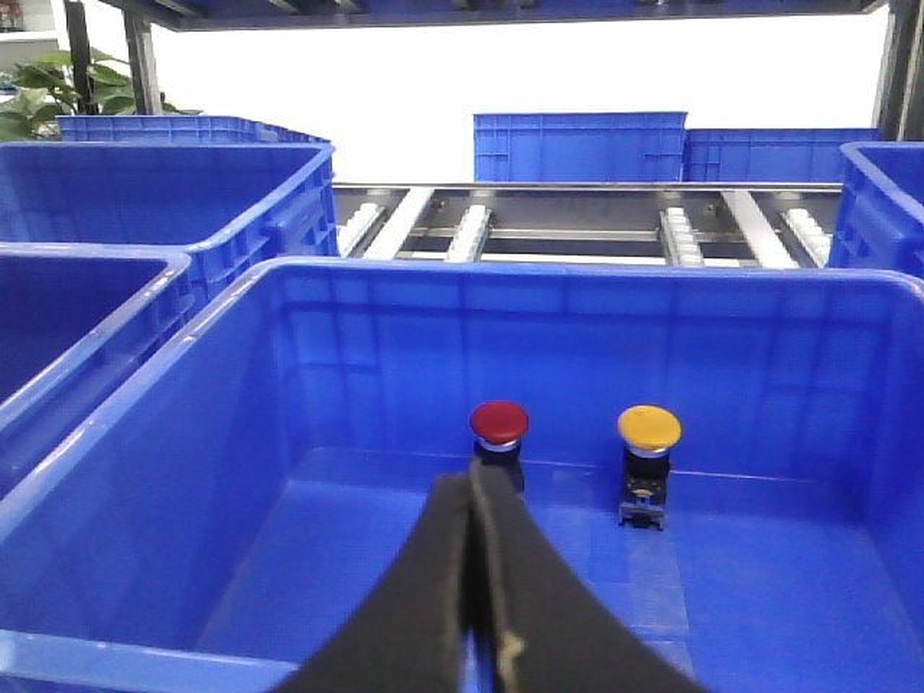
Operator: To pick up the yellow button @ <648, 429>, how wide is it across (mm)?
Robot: around 36 mm
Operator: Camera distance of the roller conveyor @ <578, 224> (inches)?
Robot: around 36.0 in
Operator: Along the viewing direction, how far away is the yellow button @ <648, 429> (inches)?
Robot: around 16.0 in
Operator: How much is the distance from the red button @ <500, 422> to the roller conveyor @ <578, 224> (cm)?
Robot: around 54.4 cm
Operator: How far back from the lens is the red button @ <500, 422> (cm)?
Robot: around 41.9 cm
